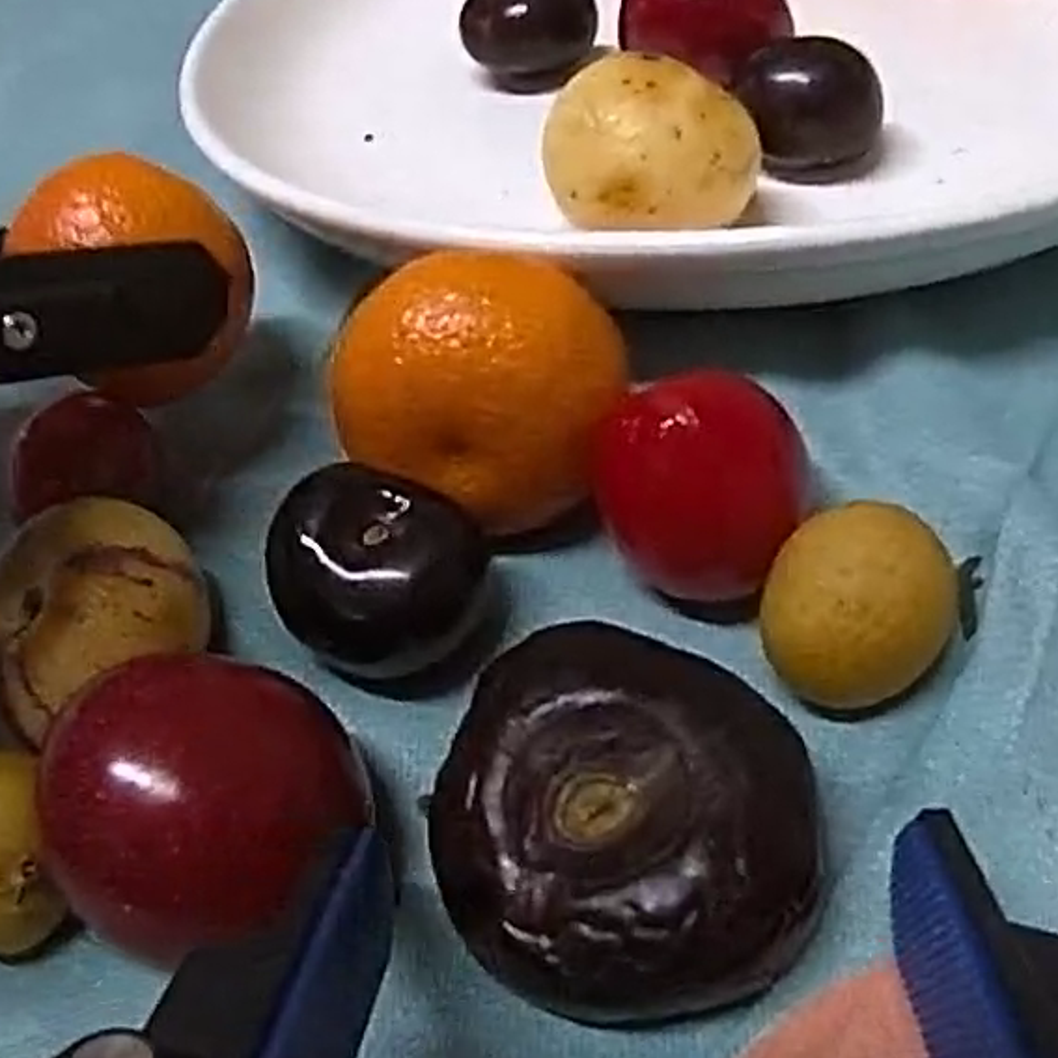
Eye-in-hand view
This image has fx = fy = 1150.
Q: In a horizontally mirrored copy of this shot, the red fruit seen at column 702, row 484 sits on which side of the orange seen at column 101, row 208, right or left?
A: Left.
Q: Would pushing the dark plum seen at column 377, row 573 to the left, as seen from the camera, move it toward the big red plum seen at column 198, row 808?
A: Yes.
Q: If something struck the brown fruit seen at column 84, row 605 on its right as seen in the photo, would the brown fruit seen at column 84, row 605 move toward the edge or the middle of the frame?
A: The edge.
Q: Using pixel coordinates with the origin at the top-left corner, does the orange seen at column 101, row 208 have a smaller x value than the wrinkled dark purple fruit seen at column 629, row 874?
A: Yes.
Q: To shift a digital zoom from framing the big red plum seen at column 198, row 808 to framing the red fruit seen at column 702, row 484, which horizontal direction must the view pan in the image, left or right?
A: Right.
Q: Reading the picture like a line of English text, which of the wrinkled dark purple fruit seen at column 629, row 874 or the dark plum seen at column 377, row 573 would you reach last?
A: The wrinkled dark purple fruit.
